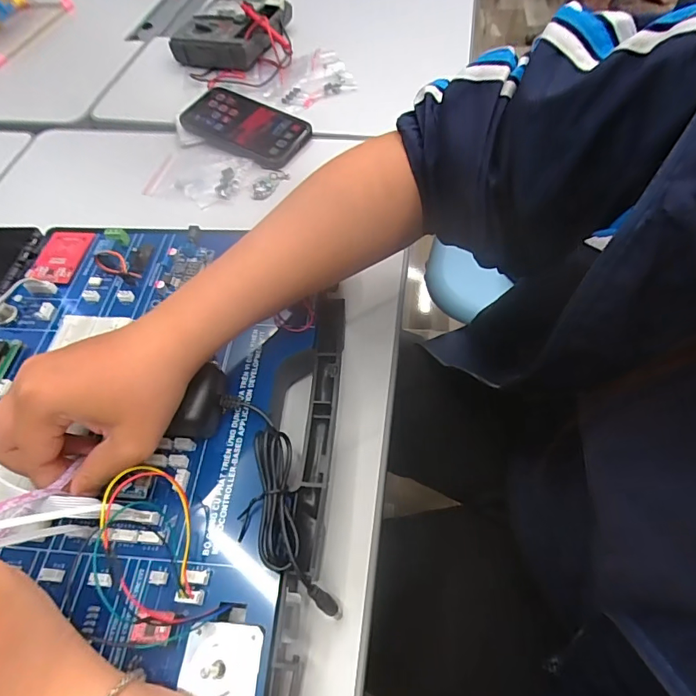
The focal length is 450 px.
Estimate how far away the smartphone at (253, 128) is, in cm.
55.7
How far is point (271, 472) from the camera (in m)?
0.265
